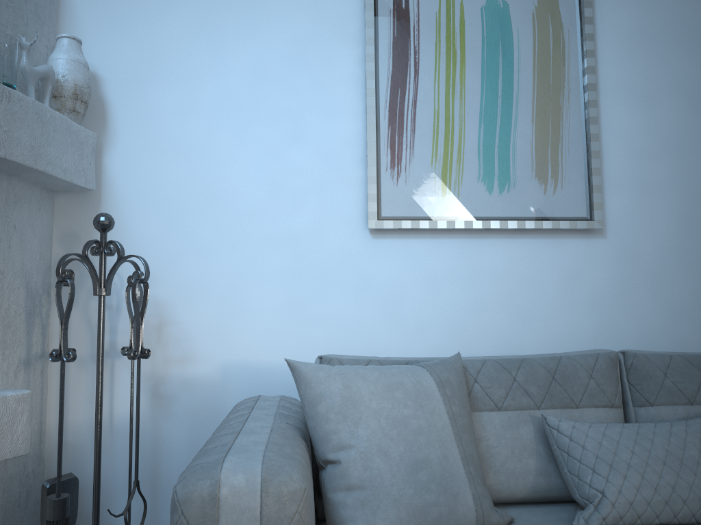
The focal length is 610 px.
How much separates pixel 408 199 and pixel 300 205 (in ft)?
1.41

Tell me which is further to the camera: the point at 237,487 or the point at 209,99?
the point at 209,99

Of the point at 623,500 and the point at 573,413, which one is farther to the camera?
the point at 573,413

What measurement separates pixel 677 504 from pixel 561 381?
0.42 m

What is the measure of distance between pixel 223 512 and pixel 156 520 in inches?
55.8

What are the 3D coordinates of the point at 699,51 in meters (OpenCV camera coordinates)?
(1.51, -0.91, 2.63)

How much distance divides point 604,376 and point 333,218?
1156 millimetres

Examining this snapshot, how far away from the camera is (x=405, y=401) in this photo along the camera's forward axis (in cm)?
149

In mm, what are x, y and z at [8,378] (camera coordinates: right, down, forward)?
(-1141, 387, 2026)

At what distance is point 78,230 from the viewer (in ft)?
7.71

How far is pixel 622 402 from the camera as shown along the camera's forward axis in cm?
187

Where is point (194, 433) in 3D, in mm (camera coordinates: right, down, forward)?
(-594, 651, 2315)

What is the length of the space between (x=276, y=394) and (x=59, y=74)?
142 cm

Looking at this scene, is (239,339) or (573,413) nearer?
(573,413)

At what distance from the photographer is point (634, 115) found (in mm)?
2577

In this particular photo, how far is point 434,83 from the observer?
2.49m

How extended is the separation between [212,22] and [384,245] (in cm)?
115

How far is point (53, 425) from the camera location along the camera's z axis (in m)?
2.28

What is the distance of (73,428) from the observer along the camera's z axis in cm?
228

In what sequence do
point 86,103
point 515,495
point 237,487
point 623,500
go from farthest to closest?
point 86,103
point 515,495
point 623,500
point 237,487

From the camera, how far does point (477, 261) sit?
2465 millimetres

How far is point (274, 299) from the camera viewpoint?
7.82 ft

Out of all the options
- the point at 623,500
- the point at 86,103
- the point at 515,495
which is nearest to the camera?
the point at 623,500
